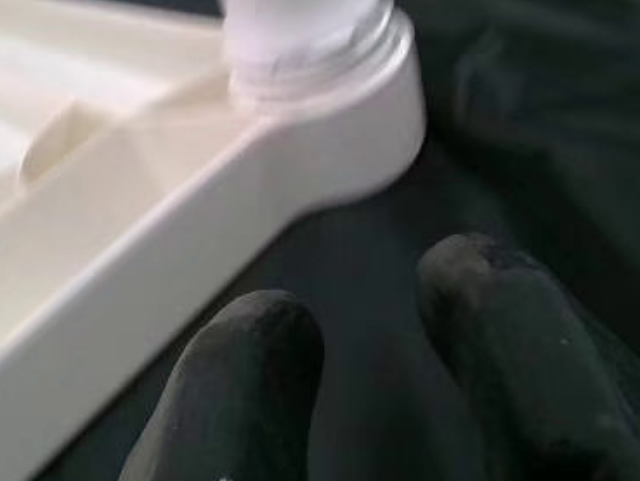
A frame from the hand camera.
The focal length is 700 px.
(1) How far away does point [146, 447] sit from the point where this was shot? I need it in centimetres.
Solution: approx. 6.6 cm
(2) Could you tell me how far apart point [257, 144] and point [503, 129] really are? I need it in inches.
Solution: approx. 3.2 in
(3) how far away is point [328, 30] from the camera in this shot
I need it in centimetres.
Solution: approx. 17.8 cm
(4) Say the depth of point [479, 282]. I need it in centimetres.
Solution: approx. 7.9 cm
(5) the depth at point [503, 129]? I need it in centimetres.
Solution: approx. 21.5 cm
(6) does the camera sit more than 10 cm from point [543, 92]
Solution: yep
